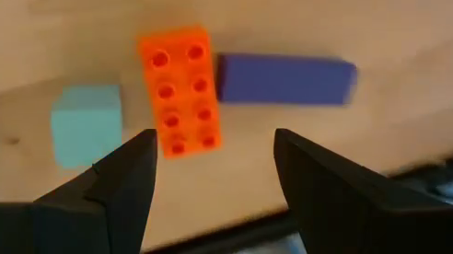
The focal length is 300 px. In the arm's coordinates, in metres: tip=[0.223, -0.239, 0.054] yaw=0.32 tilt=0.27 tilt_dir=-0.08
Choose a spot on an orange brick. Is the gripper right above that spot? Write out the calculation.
Orange brick: at (179, 90)
Spot straight below the gripper: (175, 80)
Offset right in the picture ≈ 0.002 m
Offset up in the picture ≈ -0.007 m
Picture right, in the arm's axes = (cos(yaw), sin(yaw)) = (cos(0.32), sin(0.32)) = (0.949, 0.315)
Picture up, in the arm's axes = (-sin(yaw), cos(yaw)) = (-0.315, 0.949)
Move = offset right × picture right + offset up × picture up = 0.002 × (0.949, 0.315) + (-0.007) × (-0.315, 0.949) = (0.004, -0.006) m
New position = tip + move = (0.223, -0.239) + (0.004, -0.006) = (0.227, -0.245) m
Distance to move = √(0.004² + (-0.006)²) = 0.007 m
Lined up (within 0.02 m)? 0.007 < 0.02, so yes
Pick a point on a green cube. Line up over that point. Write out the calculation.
Green cube: at (86, 122)
Spot straight below the gripper: (175, 80)
Offset right in the picture ≈ -0.049 m
Offset up in the picture ≈ -0.017 m
Picture right, in the arm's axes = (cos(yaw), sin(yaw)) = (cos(0.32), sin(0.32)) = (0.949, 0.315)
Picture up, in the arm's axes = (-sin(yaw), cos(yaw)) = (-0.315, 0.949)
Move = offset right × picture right + offset up × picture up = -0.049 × (0.949, 0.315) + (-0.017) × (-0.315, 0.949) = (-0.041, -0.032) m
New position = tip + move = (0.223, -0.239) + (-0.041, -0.032) = (0.182, -0.271) m
Distance to move = √((-0.041)² + (-0.032)²) = 0.052 m
Lined up already (within 0.02 m)? 0.052 ≥ 0.02, so no
